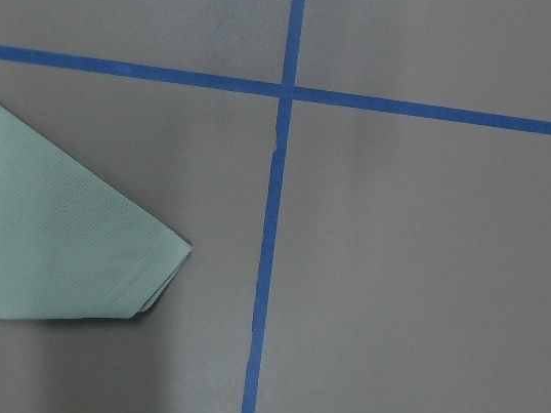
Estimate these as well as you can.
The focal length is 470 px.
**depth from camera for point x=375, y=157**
around 36 centimeters

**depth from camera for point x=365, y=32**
around 36 centimeters

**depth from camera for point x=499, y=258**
around 37 centimeters

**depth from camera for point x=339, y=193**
around 36 centimeters

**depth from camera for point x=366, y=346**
around 36 centimeters

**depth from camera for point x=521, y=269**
around 37 centimeters

